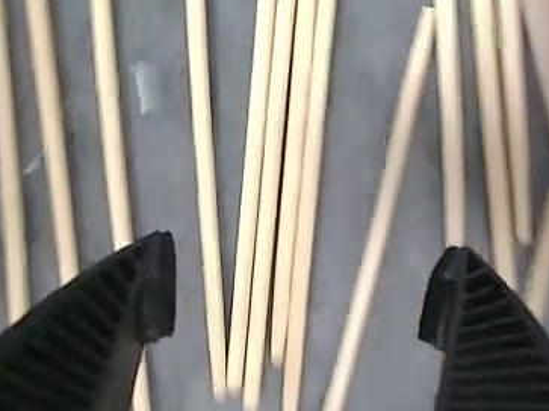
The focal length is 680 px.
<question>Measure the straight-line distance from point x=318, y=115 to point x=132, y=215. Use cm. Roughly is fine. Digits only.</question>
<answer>7</answer>
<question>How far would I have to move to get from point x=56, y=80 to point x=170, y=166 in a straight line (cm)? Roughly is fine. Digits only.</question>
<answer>4</answer>
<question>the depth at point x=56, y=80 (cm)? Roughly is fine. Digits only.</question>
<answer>20</answer>
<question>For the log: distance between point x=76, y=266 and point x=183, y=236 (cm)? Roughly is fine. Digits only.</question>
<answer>4</answer>
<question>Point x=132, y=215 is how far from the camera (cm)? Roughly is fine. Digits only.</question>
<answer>22</answer>
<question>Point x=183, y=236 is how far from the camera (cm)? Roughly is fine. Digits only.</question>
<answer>22</answer>
